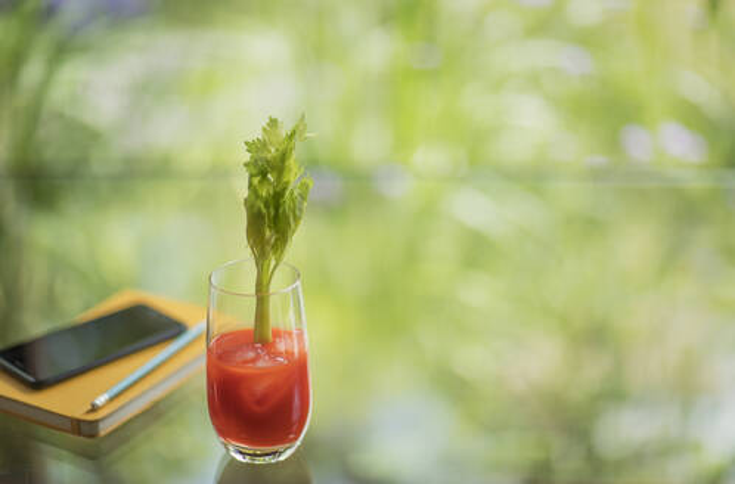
1. What gripper opening do I need for the tall glass near <257, 368>? Give it in mm. No need to be exact. Number only.
70
2. Whats the length of the glass base
Give it in mm. No need to be exact. Number only.
49
3. How long is the tall glass near <257, 368>? Give it in mm. No need to be exact. Number only.
140
4. What does the glass rim measure lengthwise? Give it in mm. No need to be exact. Number only.
64
5. Checking: how far is the glass rim from my camera right now? Give it in mm. No need to be exact. Number only.
831
6. What's the range from the camera to the celery stem in drink? Give it in mm. No need to be exact. Number only.
833
